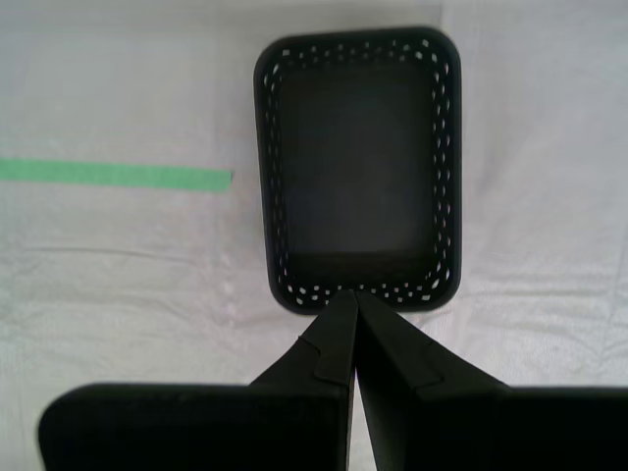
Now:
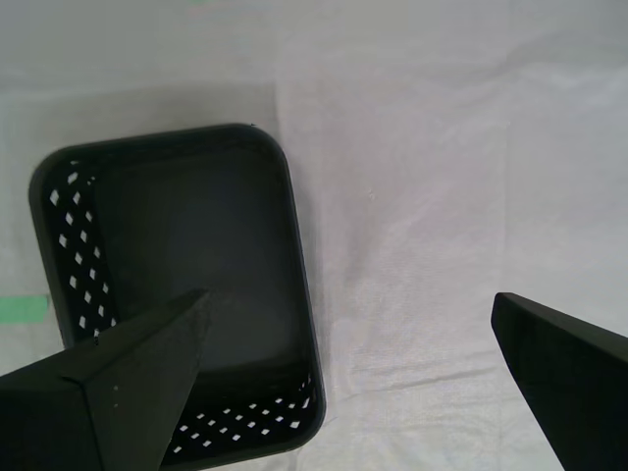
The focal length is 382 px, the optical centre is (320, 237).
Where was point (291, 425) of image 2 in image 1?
[422, 298]
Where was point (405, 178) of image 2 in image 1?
[548, 101]
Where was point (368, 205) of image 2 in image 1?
[509, 123]
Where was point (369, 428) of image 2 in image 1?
[477, 327]
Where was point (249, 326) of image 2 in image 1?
[388, 218]
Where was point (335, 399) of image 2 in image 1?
hidden
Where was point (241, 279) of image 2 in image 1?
[388, 176]
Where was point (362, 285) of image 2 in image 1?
[492, 195]
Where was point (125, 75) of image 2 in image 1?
out of view
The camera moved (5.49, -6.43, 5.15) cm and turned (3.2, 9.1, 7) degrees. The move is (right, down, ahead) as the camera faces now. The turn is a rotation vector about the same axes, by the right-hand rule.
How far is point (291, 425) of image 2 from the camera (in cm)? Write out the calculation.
In image 1: (422, 298)
Lens distortion: small
Without the rotation = (422, 298) rotated by (-3.2, -9.1, -7) degrees = (368, 309)
Shift in y = 309 - 425 = -116 px
Pixels from centre = 309 - 237 = 72 px
Depth = (focal length * move down - pixels from centre * move ahead) / shift = (382 * (-6.43) - 72 * 5.15) / (-116) = (-2456.26 - 370.8) / (-116) = -2827.06 / (-116) = 24.4 cm
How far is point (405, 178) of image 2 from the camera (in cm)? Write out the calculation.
In image 1: (548, 101)
Lens distortion: small
Without the rotation = (548, 101) rotated by (-3.2, -9.1, -7) degrees = (454, 113)
Shift in y = 113 - 178 = -65 px
Pixels from centre = 113 - 237 = -124 px
Depth = (focal length * move down - pixels from centre * move ahead) / shift = (382 * (-6.43) - (-124) * 5.15) / (-65) = (-2456.26 - (-638.6)) / (-65) = -1817.66 / (-65) = 28.0 cm
